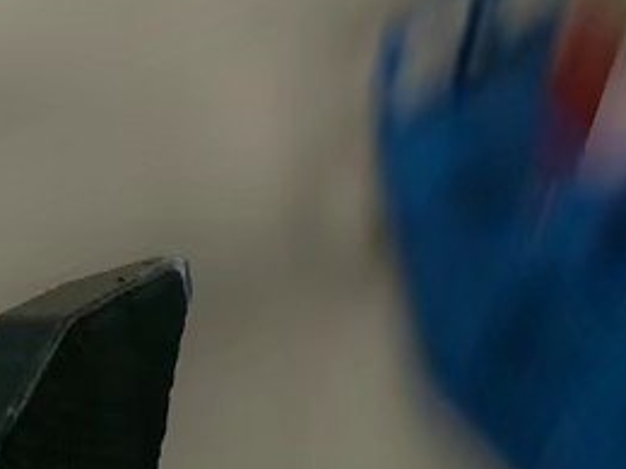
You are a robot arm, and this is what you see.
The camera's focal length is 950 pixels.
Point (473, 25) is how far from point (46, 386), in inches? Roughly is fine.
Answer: 7 inches
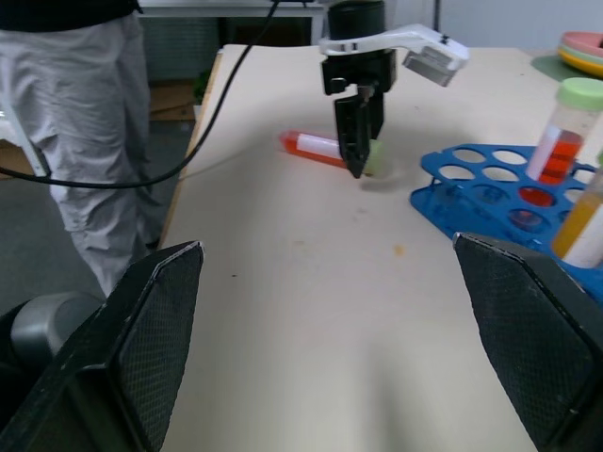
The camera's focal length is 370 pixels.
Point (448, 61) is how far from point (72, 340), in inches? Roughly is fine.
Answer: 12 inches
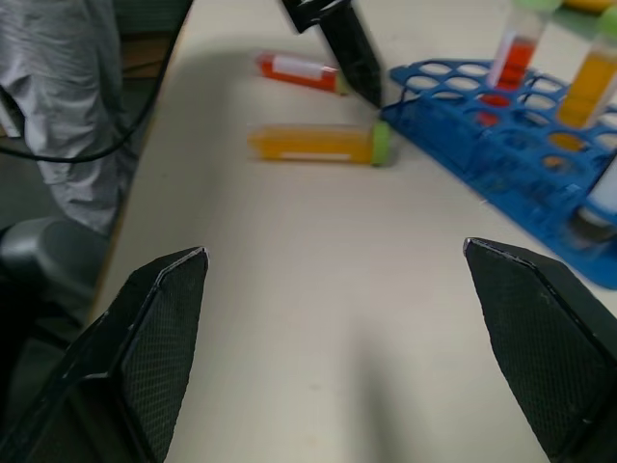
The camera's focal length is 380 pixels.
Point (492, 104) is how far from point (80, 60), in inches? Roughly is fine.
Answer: 34 inches
